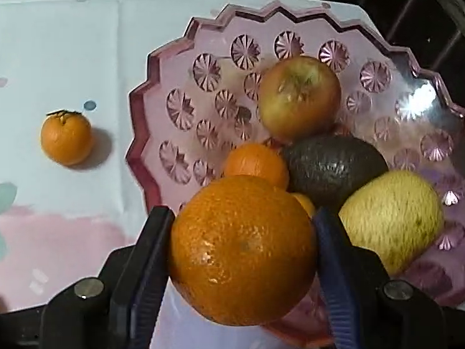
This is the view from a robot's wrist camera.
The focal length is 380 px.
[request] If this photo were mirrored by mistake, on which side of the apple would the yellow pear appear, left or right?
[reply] left
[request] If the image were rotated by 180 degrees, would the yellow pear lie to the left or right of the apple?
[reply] left
